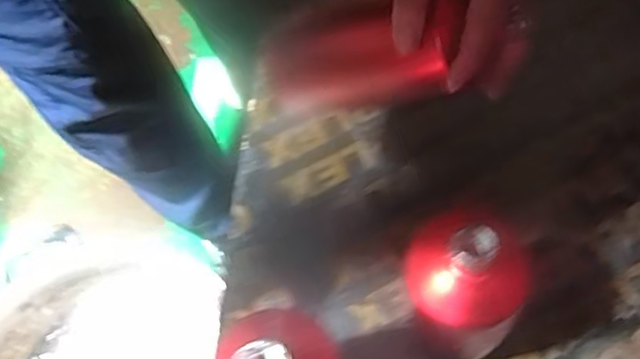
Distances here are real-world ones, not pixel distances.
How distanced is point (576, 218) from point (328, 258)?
0.232 m

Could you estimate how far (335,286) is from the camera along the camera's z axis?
1.856 ft

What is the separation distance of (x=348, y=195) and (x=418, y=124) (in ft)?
0.335

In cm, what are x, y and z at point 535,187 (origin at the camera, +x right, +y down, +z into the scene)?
(20.2, 0.8, 56.4)

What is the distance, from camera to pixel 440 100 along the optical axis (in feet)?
2.053

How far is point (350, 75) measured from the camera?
660 mm

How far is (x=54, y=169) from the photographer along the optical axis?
3.450 feet

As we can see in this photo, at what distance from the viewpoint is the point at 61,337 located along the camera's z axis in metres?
0.846

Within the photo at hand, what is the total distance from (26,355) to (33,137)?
0.409 meters

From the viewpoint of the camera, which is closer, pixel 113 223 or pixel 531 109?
pixel 531 109

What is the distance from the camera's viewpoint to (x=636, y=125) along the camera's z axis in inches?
23.10

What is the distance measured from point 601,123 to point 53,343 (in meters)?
0.707

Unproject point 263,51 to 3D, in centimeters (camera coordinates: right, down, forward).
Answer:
(-5.5, -13.3, 66.3)

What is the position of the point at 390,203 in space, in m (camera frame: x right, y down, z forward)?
(0.069, 0.023, 0.595)

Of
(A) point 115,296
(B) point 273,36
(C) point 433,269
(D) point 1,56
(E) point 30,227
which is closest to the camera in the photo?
(C) point 433,269

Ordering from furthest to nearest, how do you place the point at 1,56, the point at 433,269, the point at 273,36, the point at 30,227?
1. the point at 30,227
2. the point at 273,36
3. the point at 1,56
4. the point at 433,269

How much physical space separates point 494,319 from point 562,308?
180mm

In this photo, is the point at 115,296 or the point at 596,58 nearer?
the point at 596,58

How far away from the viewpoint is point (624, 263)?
532 millimetres

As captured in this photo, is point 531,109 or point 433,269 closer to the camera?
point 433,269

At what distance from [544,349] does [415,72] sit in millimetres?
303

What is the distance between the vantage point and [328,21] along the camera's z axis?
69.0 cm

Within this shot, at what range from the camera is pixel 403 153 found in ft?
2.017
